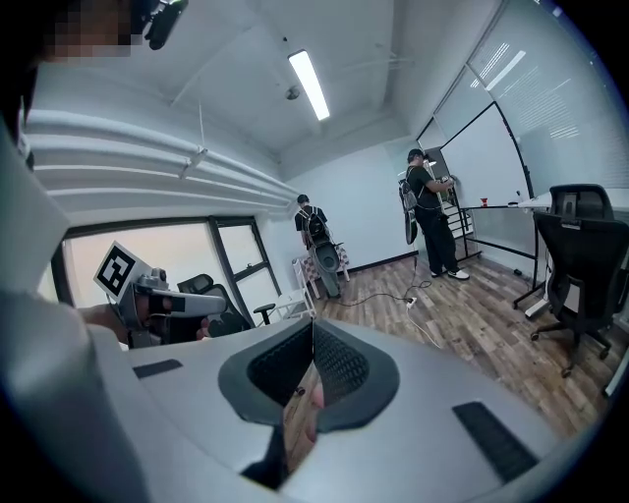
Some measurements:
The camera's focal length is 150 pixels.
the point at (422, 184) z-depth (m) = 1.51
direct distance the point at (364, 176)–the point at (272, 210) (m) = 1.98
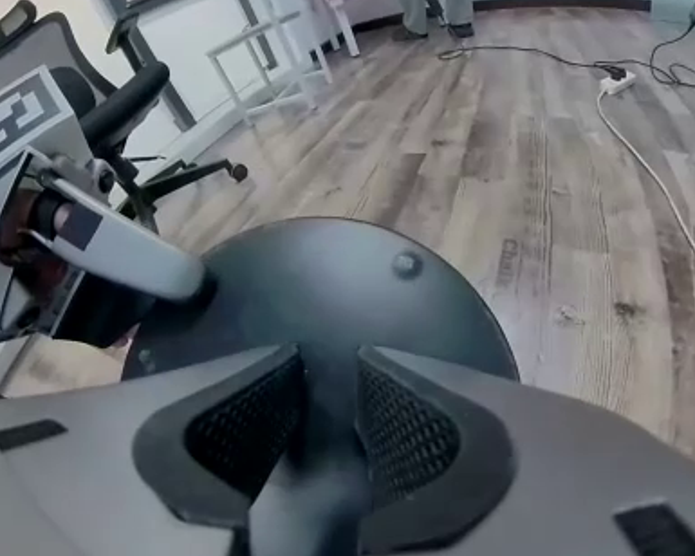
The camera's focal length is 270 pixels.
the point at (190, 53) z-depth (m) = 1.15
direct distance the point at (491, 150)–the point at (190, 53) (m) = 1.79
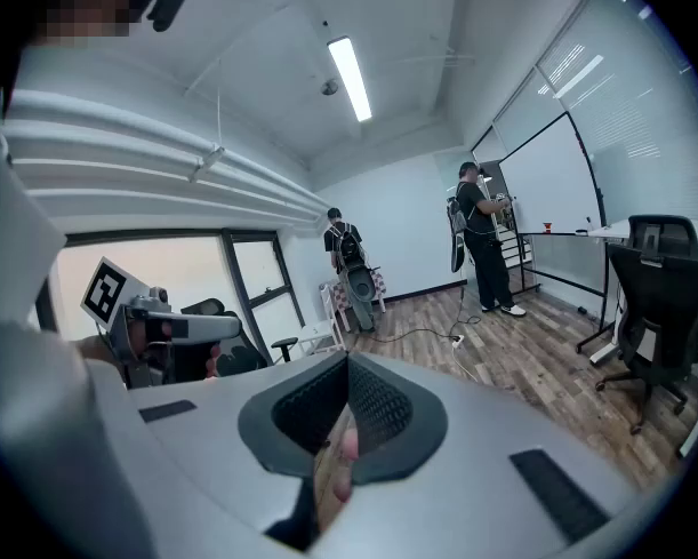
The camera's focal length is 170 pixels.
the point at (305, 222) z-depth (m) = 2.94
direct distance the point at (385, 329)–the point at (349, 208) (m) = 2.20
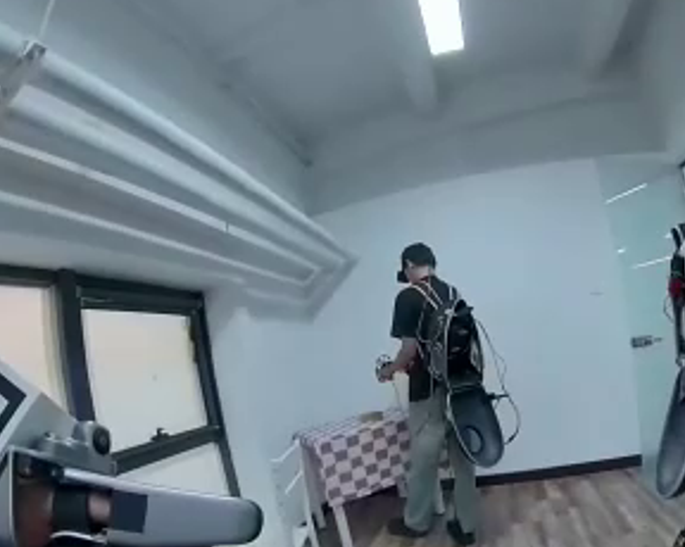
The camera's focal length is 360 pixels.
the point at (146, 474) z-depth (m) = 1.55
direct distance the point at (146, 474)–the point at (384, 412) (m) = 1.52
